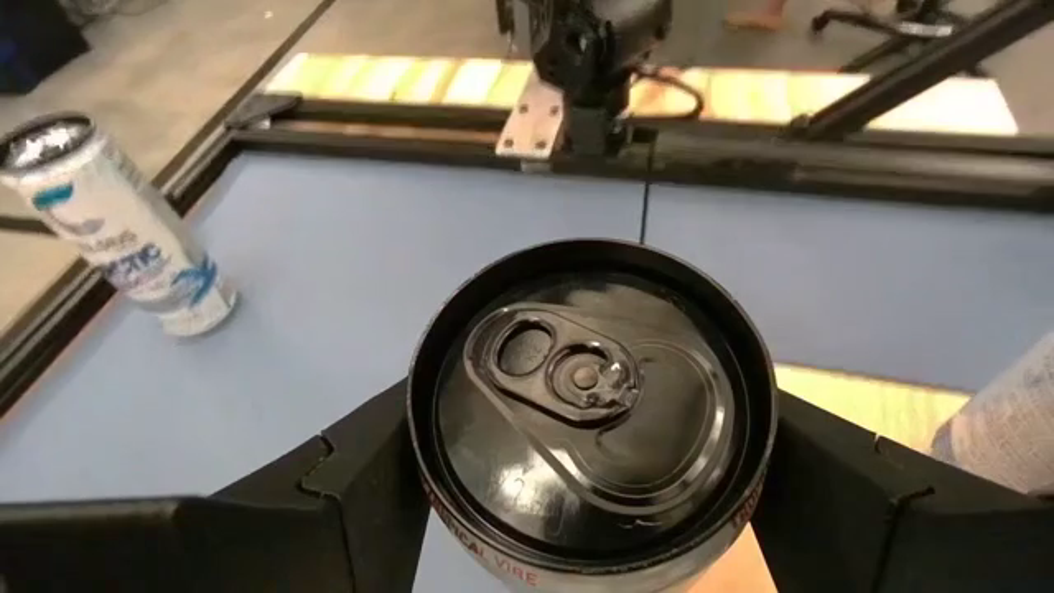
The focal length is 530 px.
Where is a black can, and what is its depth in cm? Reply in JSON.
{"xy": [595, 384], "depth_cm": 8.5}
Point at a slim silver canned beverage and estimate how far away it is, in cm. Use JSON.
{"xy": [89, 195], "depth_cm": 29.9}
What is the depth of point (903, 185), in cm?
41.4
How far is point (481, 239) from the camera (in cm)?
44.0
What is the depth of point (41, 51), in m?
2.450
